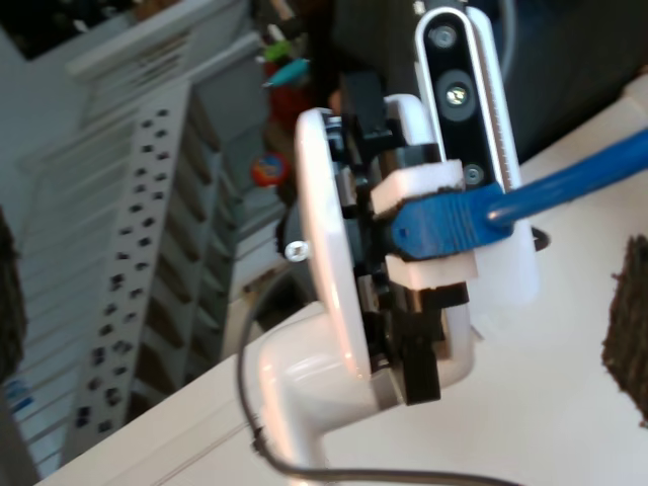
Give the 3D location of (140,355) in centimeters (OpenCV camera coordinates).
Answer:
(-102.5, 61.7, 332.4)

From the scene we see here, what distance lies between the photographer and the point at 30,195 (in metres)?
3.526

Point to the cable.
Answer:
[577, 177]

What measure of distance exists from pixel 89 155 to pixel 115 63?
1.796ft

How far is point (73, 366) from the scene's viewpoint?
3269mm

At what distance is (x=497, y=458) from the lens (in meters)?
1.455

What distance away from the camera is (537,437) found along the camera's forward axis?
1.465 m

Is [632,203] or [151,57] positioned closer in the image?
[632,203]

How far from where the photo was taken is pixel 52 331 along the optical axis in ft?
10.893

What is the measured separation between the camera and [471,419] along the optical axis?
4.934 feet

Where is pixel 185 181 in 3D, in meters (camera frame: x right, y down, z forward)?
(-0.896, -0.364, 3.804)

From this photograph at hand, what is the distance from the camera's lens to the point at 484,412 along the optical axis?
1.509 m

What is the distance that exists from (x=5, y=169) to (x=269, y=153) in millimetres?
1648

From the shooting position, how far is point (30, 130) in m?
3.601

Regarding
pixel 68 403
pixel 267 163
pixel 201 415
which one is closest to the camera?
pixel 201 415

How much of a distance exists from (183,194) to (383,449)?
103.97 inches

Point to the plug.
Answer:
(456, 225)

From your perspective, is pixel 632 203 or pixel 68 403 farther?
pixel 68 403

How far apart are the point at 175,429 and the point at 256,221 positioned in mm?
3454
